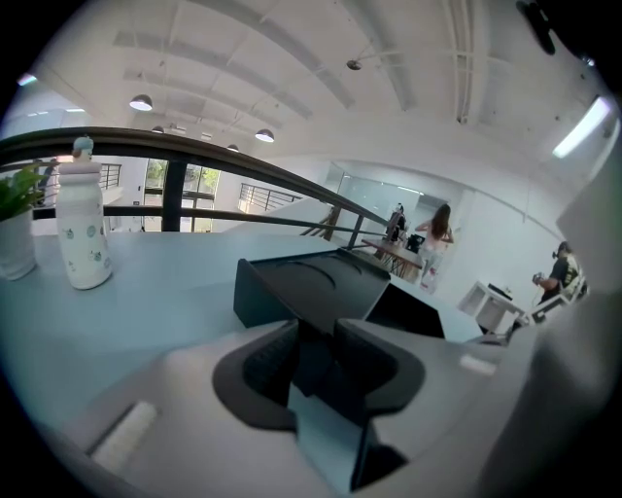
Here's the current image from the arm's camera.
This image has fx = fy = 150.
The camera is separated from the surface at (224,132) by 15 ft.
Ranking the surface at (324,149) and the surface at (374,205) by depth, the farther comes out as the surface at (374,205).
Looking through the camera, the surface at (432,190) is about 11 ft away.
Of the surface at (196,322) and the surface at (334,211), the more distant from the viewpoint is the surface at (334,211).
